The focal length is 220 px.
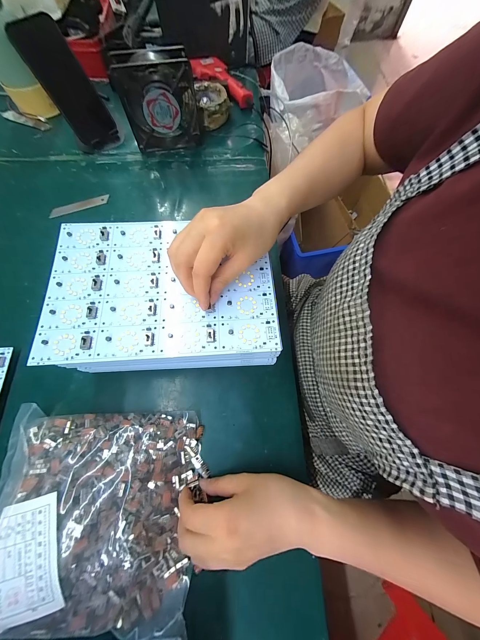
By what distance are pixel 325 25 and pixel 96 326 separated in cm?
231.3

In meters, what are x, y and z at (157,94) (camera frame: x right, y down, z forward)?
(-0.131, -0.358, 0.352)

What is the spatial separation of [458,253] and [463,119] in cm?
11.4

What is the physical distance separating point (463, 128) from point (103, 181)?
0.488 metres

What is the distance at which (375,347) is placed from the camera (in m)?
0.159

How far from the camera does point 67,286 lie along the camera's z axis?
238 millimetres

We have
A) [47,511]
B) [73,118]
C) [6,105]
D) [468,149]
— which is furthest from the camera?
[6,105]

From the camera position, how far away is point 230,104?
0.443m

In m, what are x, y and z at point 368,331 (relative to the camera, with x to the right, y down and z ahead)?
(0.095, 0.008, 0.165)

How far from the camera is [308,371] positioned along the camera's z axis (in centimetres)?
32.8

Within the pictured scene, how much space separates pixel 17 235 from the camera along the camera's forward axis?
0.358 metres

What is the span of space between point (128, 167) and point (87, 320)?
345 mm

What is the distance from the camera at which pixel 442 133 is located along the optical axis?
18.0 centimetres

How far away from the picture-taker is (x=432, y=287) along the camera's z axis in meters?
0.147

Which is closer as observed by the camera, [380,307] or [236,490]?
[380,307]

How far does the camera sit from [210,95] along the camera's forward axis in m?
0.453

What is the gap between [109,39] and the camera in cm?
42.1

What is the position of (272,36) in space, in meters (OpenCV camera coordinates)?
(0.131, -1.155, 0.907)

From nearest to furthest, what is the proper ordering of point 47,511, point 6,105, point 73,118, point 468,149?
point 468,149
point 47,511
point 73,118
point 6,105

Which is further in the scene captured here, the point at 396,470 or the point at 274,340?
the point at 274,340

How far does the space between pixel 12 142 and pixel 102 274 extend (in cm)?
43.7

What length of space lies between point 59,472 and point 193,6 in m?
0.785

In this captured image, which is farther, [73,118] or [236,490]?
[73,118]
